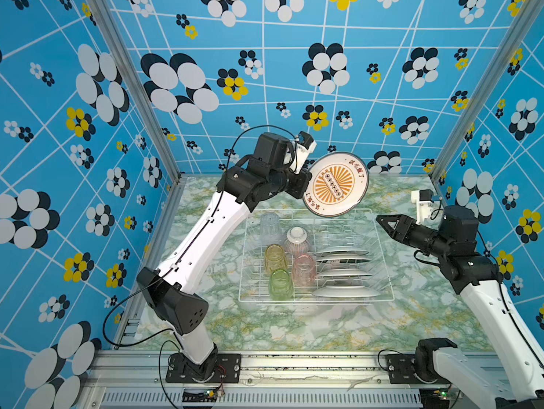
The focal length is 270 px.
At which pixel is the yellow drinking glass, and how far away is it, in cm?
(274, 255), 93.6 cm
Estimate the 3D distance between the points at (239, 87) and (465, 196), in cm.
95.1
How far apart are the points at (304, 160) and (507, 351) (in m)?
0.50
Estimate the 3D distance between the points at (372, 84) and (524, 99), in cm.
43.7
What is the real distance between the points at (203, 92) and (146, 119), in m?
0.25
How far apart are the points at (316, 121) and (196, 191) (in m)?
0.59
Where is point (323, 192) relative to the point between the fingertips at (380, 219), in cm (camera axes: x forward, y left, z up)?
2.4, 15.3, 7.4
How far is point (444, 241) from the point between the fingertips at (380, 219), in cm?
17.5
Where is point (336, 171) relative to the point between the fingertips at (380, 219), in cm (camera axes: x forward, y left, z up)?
0.2, 12.0, 13.0
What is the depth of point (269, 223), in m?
0.92
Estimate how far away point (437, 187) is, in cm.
124.0
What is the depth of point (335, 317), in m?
0.84
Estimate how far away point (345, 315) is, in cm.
84.7
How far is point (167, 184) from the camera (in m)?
1.22
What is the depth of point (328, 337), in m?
0.81
